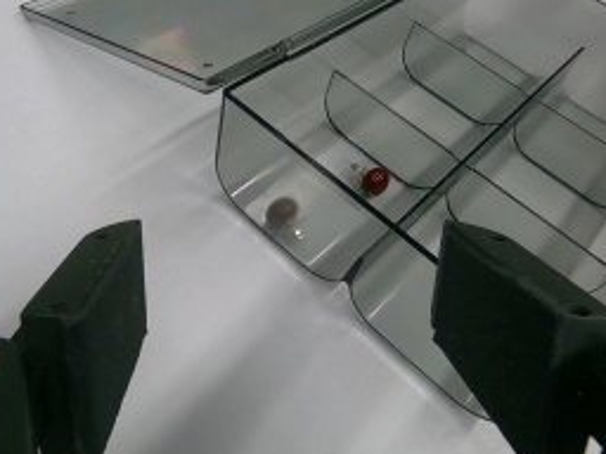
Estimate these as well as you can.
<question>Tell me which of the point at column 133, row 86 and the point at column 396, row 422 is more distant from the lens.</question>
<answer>The point at column 133, row 86.</answer>
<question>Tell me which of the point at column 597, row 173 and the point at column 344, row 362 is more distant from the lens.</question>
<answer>The point at column 597, row 173.</answer>
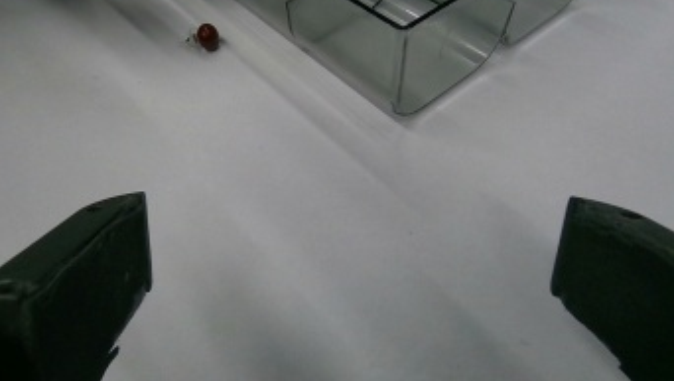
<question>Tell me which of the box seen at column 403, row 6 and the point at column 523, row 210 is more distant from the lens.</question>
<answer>The box seen at column 403, row 6.</answer>
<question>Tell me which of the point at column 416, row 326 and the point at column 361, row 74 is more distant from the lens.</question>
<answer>The point at column 361, row 74.</answer>
